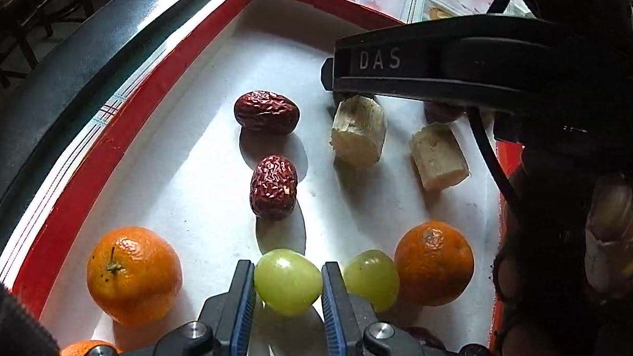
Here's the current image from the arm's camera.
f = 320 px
Imagine sliding the tangerine at [433, 257] to where the green grape at [286, 280] is: how far left/right, up/down and forward/back does it go, by the camera's axes? Use metres. Round it.

0.06 m left; 0.01 m down; 0.00 m back

Does the green grape measure less than 0.06 m in width? Answer yes or no.

yes

